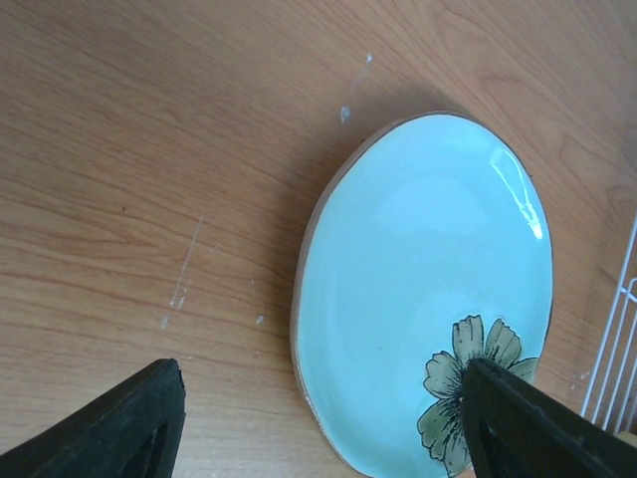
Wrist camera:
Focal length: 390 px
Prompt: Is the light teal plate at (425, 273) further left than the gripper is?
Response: No

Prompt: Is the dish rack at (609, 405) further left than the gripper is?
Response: No

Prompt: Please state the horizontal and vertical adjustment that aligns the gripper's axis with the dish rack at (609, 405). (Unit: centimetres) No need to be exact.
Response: 28 cm to the right; 23 cm down

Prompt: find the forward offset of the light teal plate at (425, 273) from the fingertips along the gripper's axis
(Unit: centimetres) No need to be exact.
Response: 12 cm

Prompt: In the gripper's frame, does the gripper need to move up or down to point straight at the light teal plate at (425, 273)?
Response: Down

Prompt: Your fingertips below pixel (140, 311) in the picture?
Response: Yes

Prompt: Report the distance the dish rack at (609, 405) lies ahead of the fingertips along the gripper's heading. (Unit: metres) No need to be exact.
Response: 0.20 m

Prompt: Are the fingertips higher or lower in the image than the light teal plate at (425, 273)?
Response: Lower

